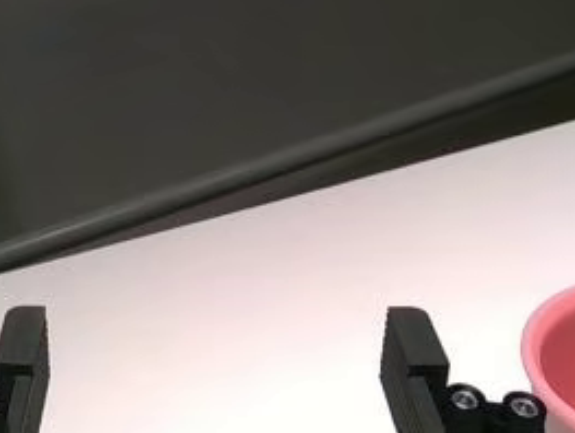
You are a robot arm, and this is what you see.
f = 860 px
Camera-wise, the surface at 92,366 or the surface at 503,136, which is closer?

The surface at 92,366.

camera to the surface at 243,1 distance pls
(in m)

0.914 m, roughly.

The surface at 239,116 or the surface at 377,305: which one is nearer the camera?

Looks like the surface at 377,305.

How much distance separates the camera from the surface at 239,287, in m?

I'd say 0.411 m.

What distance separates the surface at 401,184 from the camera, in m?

Looks like 0.482 m.

